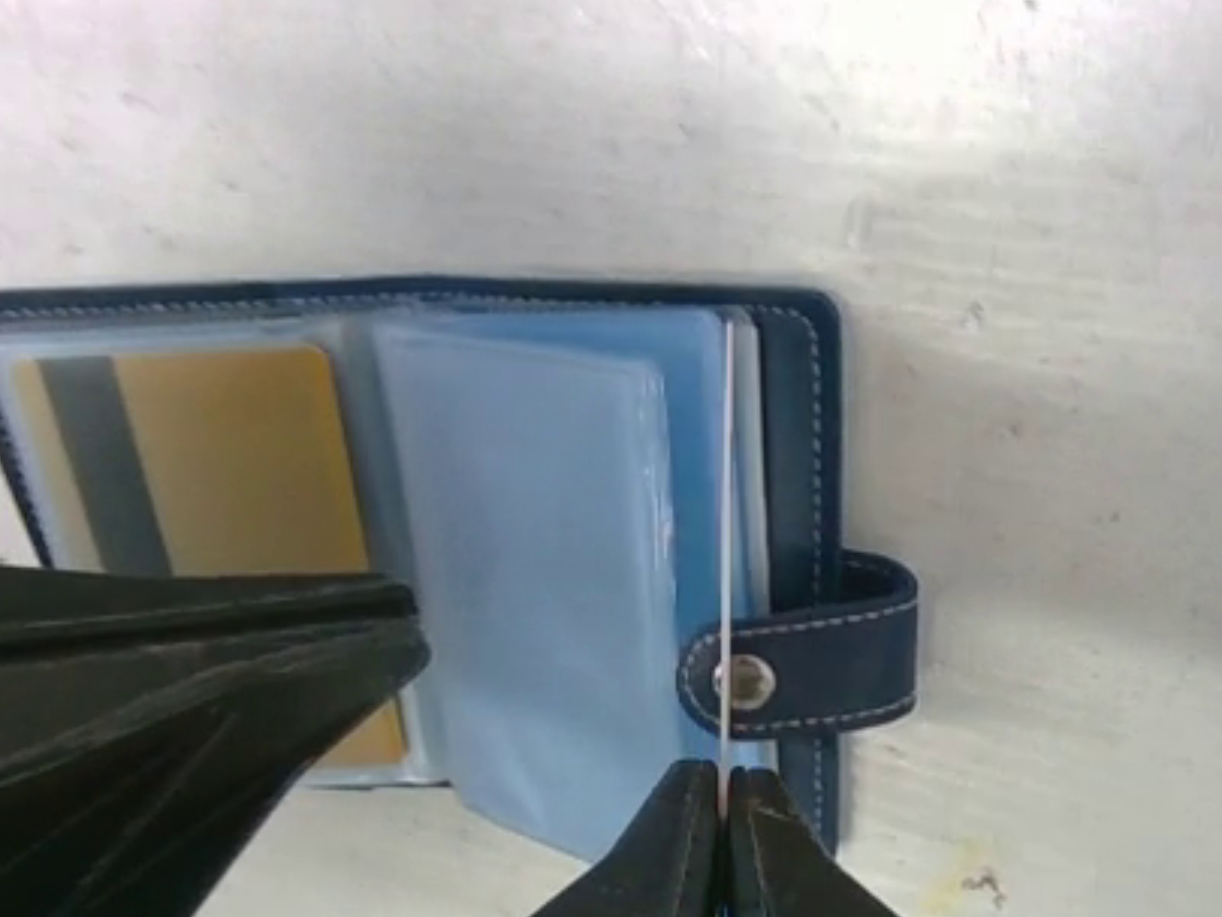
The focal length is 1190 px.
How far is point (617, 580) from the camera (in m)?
0.184
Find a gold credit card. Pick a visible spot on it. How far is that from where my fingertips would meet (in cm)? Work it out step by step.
Where the fingertips would meet: pixel (721, 788), depth ≈ 14.9 cm
Gold credit card: pixel (191, 463), depth ≈ 19.6 cm
Ahead = object depth - fingertip depth = 19.6 - 14.9 = 4.7 cm
Right of the fingertips ≈ -8.9 cm
Down from the fingertips ≈ -4.8 cm
Straight-line distance = √(ahead² + right² + down²) = √(4.7² + (-8.9)² + (-4.8)²) = 11.2 cm
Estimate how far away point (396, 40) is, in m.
0.183
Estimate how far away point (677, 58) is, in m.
0.170
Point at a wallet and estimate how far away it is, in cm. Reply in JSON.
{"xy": [526, 447], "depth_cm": 18.2}
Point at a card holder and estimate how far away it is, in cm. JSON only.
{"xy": [828, 656], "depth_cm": 17.8}
